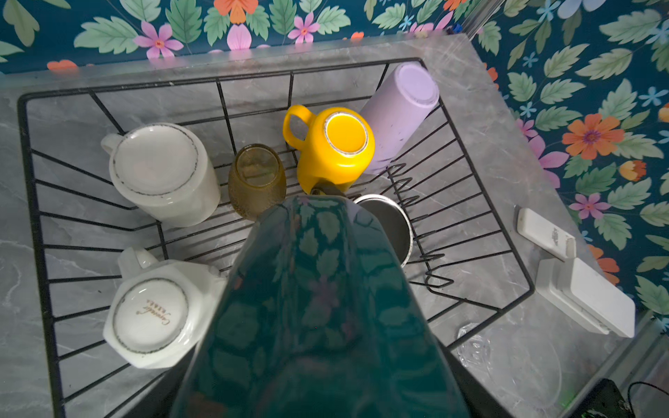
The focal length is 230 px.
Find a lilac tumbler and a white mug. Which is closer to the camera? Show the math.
Lilac tumbler: pixel (400, 105), depth ≈ 26.1 cm
White mug: pixel (161, 169), depth ≈ 21.7 cm
Compare the depths: 21.7 < 26.1
Closer to the camera: white mug
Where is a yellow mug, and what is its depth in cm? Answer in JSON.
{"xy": [335, 148], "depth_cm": 24.7}
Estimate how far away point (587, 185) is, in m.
0.52
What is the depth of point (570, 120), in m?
0.51
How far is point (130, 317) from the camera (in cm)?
15.9
